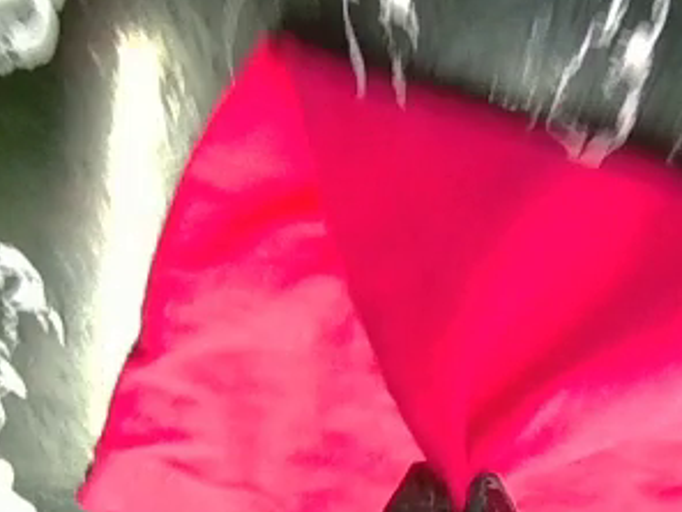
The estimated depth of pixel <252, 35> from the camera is 0.239 metres.
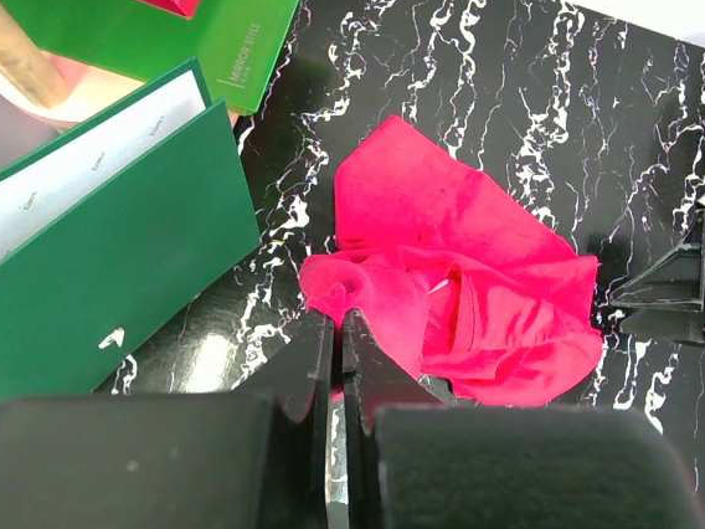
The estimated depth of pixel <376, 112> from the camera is 0.600 metres.
